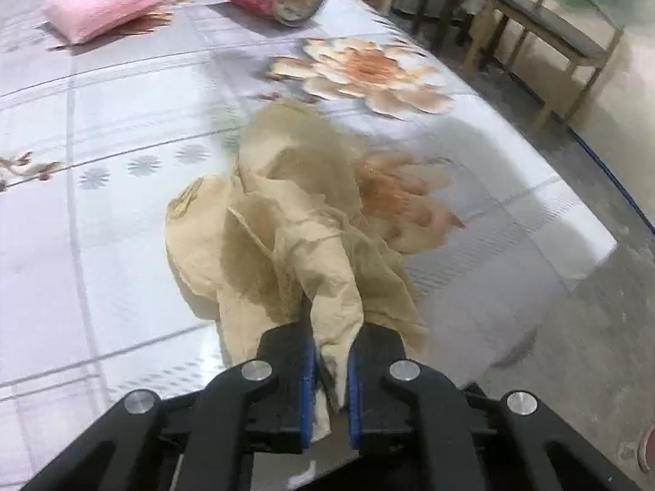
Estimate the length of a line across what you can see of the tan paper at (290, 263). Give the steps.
Actual span ≈ 5.9 cm
Endpoints: (218, 311), (364, 216)
Apparent span = √((364 - 218)² + (311 - 216)²) = 174 px
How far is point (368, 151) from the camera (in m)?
0.200
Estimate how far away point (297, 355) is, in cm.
8.4
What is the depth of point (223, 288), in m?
0.121
